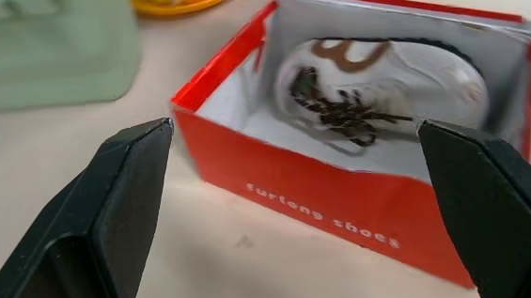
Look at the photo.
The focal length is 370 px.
Query: So how long's the white shoe?
A. 15.1 centimetres
B. 32.9 centimetres
Result: A. 15.1 centimetres
Query: Estimate depth: the white shoe.
A. 94.8 centimetres
B. 50.2 centimetres
C. 26.6 centimetres
Result: C. 26.6 centimetres
Query: Not the length, the width: how wide is the white shoe?
A. 3.3 centimetres
B. 6.9 centimetres
Result: B. 6.9 centimetres
